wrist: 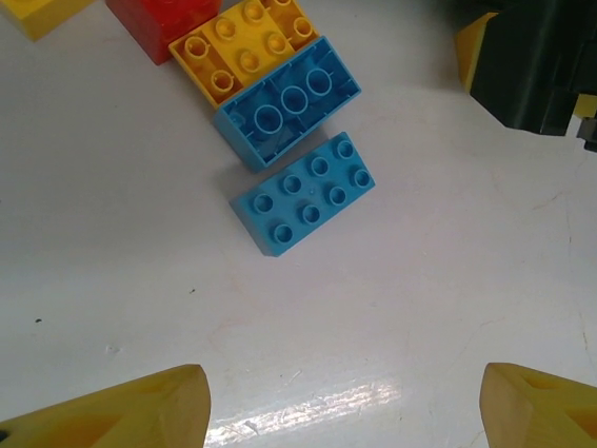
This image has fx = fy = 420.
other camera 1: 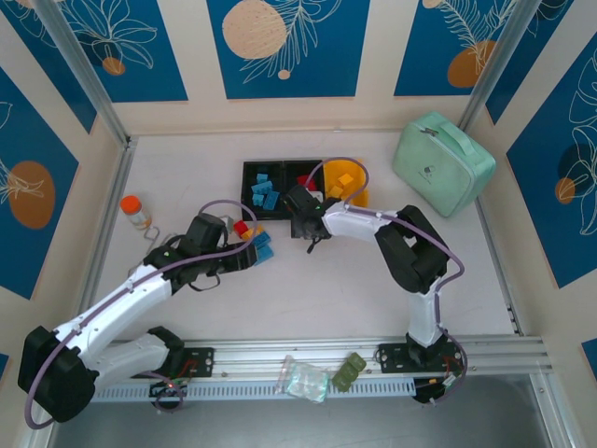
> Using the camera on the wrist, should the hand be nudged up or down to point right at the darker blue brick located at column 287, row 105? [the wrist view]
up
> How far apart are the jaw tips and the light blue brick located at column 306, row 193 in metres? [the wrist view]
0.113m
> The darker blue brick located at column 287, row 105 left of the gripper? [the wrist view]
yes
